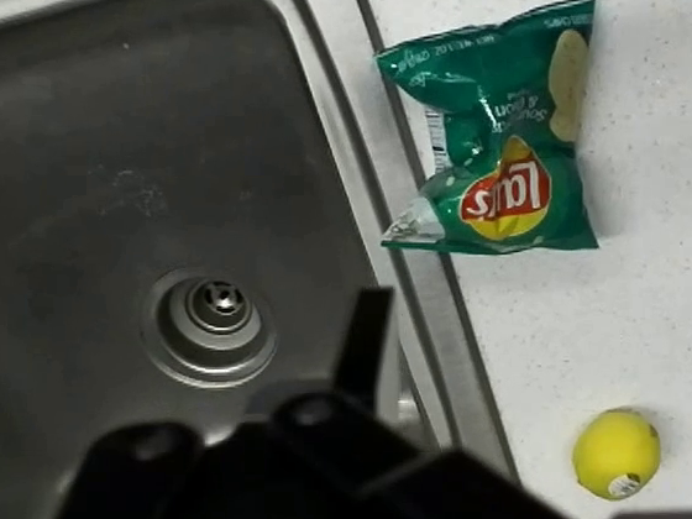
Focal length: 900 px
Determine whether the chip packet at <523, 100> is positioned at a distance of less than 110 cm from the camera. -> yes
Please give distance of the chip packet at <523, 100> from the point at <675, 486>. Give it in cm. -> 33.7
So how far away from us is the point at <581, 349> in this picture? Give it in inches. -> 23.6
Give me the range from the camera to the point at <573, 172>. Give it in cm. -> 51.1
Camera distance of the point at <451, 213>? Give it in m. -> 0.494
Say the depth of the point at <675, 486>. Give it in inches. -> 25.3
